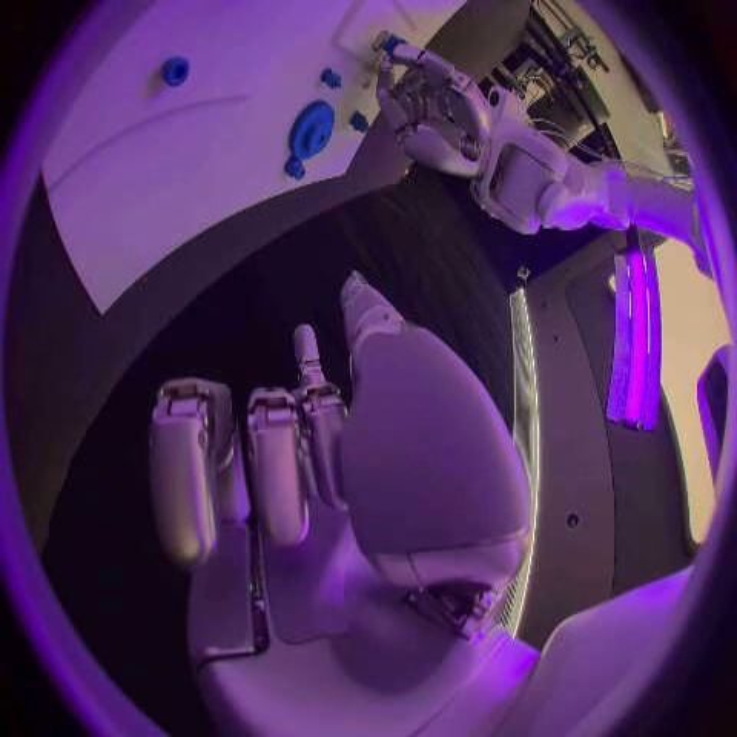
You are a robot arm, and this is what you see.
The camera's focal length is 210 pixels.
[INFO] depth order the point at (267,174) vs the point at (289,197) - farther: point at (289,197)
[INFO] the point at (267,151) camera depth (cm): 15.7
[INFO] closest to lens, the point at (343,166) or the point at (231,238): point at (231,238)
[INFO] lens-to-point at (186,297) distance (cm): 21.0
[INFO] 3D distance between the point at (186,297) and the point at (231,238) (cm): 8.6
